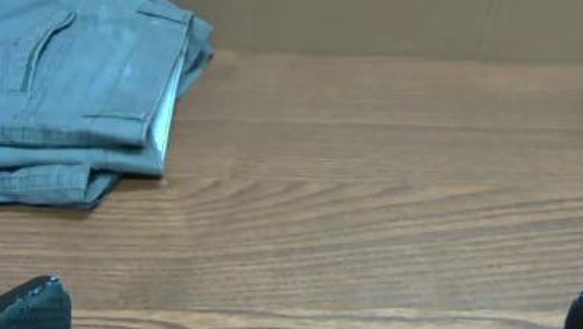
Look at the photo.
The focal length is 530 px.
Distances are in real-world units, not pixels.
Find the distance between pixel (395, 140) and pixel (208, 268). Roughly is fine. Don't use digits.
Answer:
twenty-one centimetres
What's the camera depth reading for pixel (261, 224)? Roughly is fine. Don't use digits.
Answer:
thirty-six centimetres
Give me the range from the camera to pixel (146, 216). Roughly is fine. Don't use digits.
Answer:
thirty-seven centimetres
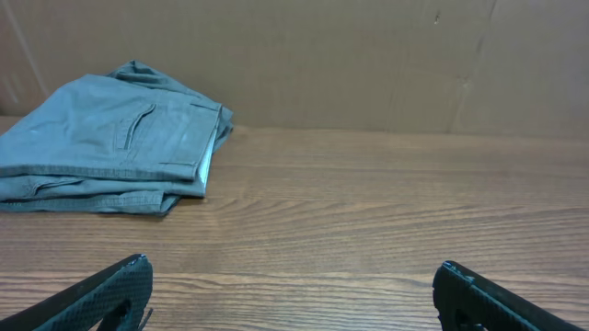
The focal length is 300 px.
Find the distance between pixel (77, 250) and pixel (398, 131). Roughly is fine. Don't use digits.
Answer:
fifty-seven centimetres
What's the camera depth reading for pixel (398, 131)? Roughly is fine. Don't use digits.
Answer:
sixty-three centimetres
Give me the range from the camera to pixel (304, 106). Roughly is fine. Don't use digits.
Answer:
fifty-nine centimetres
